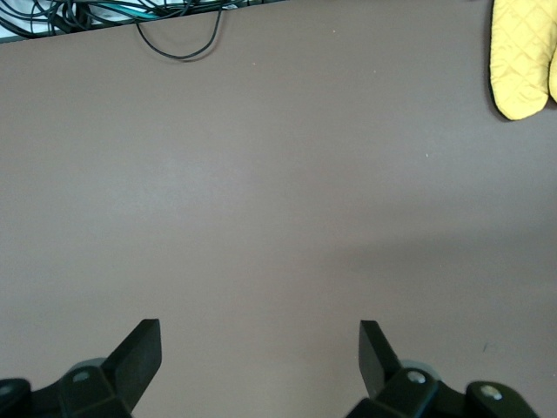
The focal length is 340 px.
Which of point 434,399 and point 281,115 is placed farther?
point 281,115

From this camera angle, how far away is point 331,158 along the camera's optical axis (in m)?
0.62

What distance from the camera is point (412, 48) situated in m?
0.60

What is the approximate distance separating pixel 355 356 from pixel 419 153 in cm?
39.7

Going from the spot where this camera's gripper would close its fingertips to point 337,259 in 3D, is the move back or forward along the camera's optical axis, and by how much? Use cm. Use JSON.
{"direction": "forward", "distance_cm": 46.3}

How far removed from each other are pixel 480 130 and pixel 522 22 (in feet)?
0.63

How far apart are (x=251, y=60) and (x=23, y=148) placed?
45.7 centimetres

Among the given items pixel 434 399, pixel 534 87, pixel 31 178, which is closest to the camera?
pixel 434 399

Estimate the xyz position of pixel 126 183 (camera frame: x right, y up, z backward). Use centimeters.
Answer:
(-28.9, 5.5, -62.8)

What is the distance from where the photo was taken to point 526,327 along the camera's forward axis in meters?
0.63

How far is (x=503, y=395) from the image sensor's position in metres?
0.09

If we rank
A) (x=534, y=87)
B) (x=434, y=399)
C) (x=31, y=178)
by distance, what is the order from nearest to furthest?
(x=434, y=399) → (x=534, y=87) → (x=31, y=178)

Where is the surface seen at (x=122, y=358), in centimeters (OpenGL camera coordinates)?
(-5.5, -5.0, -11.6)

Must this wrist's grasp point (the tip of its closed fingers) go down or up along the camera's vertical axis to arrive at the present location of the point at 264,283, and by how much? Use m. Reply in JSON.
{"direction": "down", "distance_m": 0.070}

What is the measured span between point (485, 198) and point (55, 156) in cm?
80.4

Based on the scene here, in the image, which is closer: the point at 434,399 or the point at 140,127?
the point at 434,399

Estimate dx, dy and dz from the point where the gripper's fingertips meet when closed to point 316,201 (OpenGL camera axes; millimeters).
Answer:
(75, 83, -458)

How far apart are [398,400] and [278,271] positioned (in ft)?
1.78

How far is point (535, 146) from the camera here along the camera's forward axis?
60.9 centimetres

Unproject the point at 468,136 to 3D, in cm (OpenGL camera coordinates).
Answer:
(34.2, 13.9, -61.1)

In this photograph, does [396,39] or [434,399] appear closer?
[434,399]

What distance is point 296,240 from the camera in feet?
2.06

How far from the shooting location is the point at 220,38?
61.1cm

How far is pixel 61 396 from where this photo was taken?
0.10 meters

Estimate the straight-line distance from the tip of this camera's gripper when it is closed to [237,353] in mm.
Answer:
526

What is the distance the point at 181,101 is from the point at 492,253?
0.64 m

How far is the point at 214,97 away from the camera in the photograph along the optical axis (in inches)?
24.27
